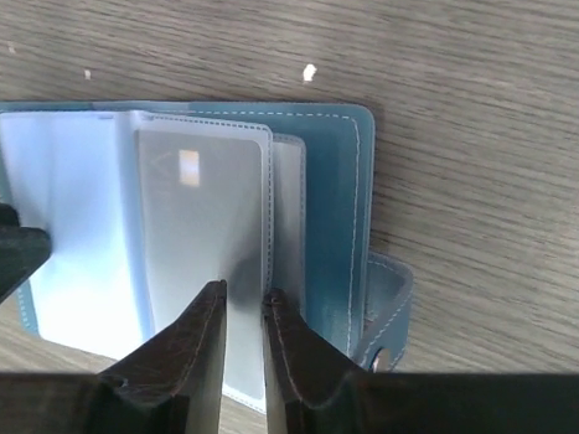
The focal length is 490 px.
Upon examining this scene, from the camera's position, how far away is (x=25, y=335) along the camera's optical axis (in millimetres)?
218

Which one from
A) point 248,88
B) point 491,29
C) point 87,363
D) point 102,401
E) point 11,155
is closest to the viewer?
point 102,401

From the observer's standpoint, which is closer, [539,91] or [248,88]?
[539,91]

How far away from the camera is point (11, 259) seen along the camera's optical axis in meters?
0.165

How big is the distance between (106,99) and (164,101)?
0.080ft

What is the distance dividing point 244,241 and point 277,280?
0.051 feet

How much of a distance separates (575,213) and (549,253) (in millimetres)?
13

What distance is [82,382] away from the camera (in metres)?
0.035

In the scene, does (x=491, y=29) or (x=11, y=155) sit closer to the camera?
(x=491, y=29)

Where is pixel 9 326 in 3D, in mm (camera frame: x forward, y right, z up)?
(220, -134, -53)

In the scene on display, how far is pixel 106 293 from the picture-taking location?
179 millimetres

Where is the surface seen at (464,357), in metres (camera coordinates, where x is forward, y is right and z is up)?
(0.157, 0.056, -0.045)

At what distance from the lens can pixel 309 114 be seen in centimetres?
14.3

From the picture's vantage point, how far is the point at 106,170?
16.3 cm

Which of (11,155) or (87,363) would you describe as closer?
(11,155)

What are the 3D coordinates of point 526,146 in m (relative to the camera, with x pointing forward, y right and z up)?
(0.135, 0.063, 0.019)

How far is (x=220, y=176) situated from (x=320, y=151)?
0.100 ft

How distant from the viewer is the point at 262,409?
16.4 centimetres

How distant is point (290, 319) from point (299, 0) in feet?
0.296

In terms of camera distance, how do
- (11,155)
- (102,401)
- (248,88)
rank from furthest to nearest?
(11,155)
(248,88)
(102,401)

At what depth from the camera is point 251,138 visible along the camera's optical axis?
0.452 feet

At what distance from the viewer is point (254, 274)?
0.488ft
